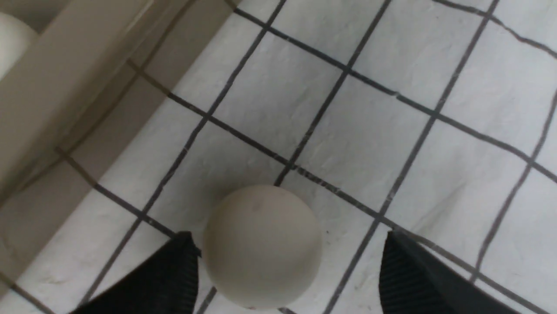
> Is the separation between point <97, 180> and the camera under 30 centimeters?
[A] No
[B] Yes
[B]
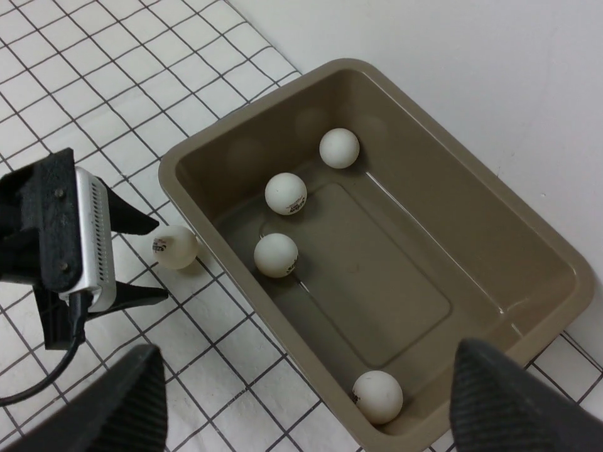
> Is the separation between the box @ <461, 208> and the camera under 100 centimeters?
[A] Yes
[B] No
[A]
